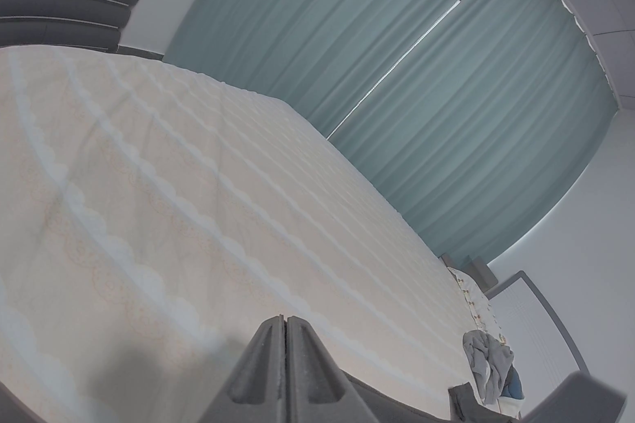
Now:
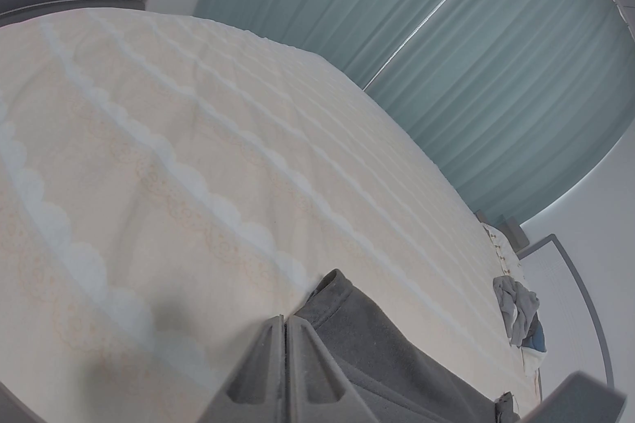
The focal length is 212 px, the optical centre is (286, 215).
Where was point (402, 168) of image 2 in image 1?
[360, 233]
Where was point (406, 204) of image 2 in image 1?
[359, 289]
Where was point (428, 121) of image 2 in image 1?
[393, 167]
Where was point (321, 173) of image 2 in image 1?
[229, 284]
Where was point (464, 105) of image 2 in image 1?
[429, 150]
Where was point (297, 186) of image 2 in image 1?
[177, 320]
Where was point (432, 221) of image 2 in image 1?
[392, 298]
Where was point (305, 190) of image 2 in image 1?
[189, 325]
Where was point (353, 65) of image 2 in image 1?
[318, 112]
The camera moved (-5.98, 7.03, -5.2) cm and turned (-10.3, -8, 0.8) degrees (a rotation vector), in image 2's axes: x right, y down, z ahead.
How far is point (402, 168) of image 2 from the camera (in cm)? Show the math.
Same point in image 1: (360, 233)
Lens distortion: too large to triangulate
Depth by eye ≈ 45.5 cm
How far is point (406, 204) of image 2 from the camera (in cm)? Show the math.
Same point in image 1: (359, 289)
Lens distortion: too large to triangulate
Depth by eye ≈ 32.8 cm
